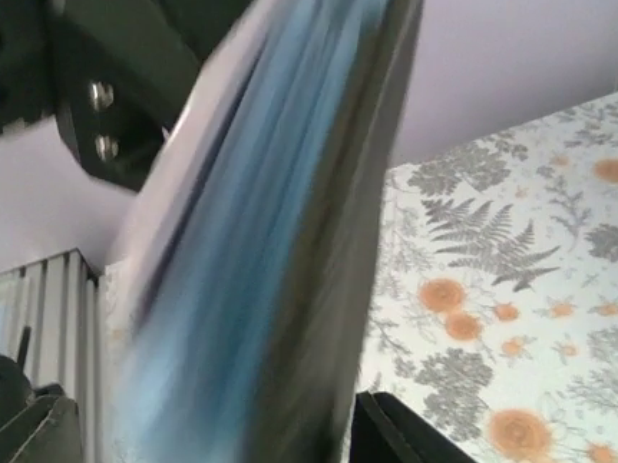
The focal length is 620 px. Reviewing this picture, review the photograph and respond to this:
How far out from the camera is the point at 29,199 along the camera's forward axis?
0.689 meters

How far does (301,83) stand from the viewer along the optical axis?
0.223 feet

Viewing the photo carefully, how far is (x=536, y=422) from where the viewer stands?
1.616 feet

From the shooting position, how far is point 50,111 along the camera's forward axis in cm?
16.3

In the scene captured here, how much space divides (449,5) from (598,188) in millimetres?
246

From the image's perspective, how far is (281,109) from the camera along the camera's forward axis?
0.221 feet

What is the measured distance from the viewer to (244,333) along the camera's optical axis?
0.066 meters

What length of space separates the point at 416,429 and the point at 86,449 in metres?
0.532

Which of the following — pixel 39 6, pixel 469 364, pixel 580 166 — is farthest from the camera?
pixel 580 166

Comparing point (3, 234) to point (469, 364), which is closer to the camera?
point (469, 364)

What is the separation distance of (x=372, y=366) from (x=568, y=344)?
0.157m

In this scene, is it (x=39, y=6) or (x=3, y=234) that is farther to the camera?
(x=3, y=234)

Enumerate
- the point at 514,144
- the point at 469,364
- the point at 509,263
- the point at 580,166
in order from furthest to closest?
the point at 514,144
the point at 580,166
the point at 509,263
the point at 469,364

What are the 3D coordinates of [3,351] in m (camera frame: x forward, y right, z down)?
(0.640, -0.337, 0.134)

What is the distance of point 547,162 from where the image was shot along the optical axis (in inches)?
27.91

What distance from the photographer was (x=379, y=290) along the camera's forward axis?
61.6 cm

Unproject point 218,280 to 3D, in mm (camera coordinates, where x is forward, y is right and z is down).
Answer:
(65, -10, 5)

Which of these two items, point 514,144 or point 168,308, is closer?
point 168,308

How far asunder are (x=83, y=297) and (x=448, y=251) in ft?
1.343

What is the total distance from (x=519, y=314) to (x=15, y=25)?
513 millimetres

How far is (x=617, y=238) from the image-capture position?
0.611 metres

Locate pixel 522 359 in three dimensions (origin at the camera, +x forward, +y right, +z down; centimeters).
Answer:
(53.4, 16.9, 10.3)

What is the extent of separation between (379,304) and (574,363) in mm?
165
